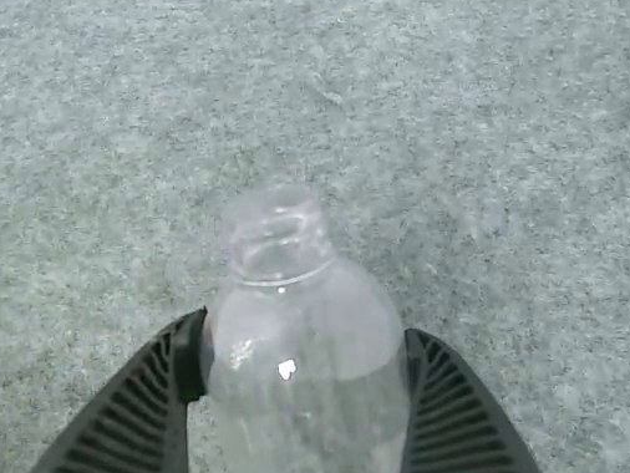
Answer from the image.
please estimate depth for the spot at <110, 318>
Measure in centimeters.
22.3 centimeters
Give an estimate of the distance between the spot at <442, 259> and the spot at <560, 151>. Measure in centimeters.
7.6 centimeters
What's the z-distance of the spot at <560, 151> from the camera? Measure in centimeters.
25.2 centimeters
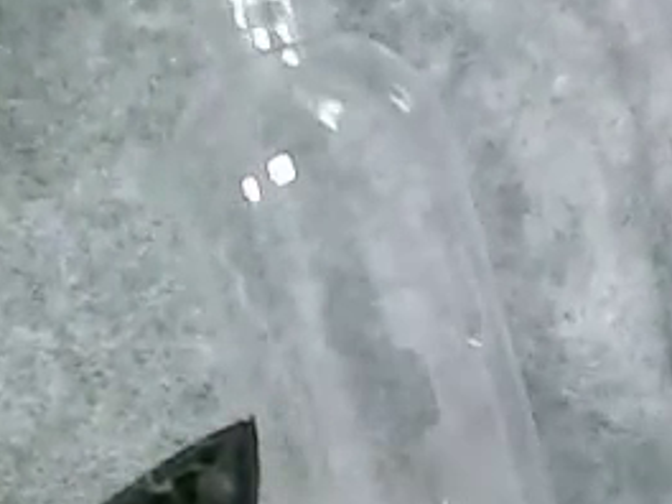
please estimate depth for the spot at <428, 136>
Measure in centimeters.
18.9 centimeters
Give an estimate of the distance between the spot at <451, 230> and the spot at <87, 113>. Measure in centimeters.
6.2 centimeters
What's the z-distance of the spot at <451, 230> from the camera? Measure in centimeters.
19.2 centimeters
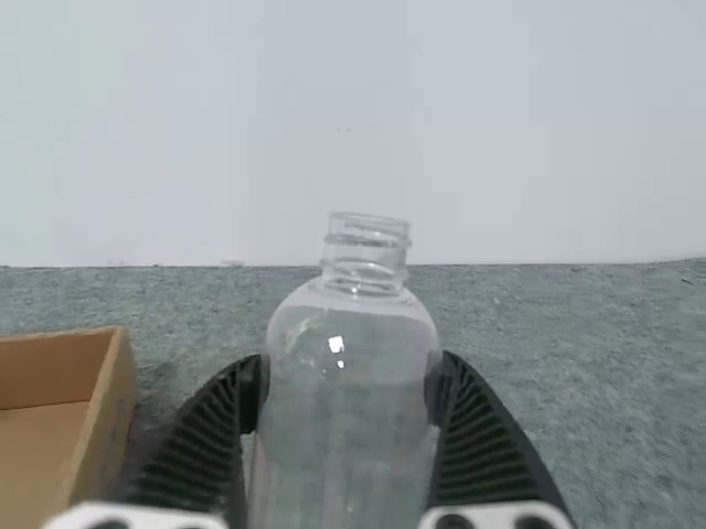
please estimate depth for the spot at <637, 47>
Measure in centimeters.
35.0 centimeters
Give an estimate of the distance between the spot at <348, 33> and the spot at <478, 299>. Measure in centimeters.
20.3 centimeters
What's the z-distance of the spot at <618, 370> from the camera? Measure in centimeters.
30.4 centimeters
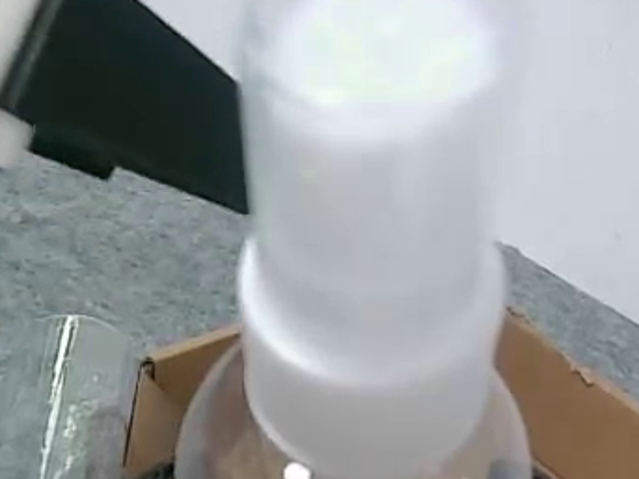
please estimate depth for the spot at <0, 204>
Measure in centimeters.
42.8 centimeters
Give an estimate of the distance between the spot at <58, 302> and the spot at <213, 465>. Measure in centimeters.
28.0 centimeters
What's the z-distance of the spot at <135, 51> from the camera? Measure in centimeters.
14.9 centimeters
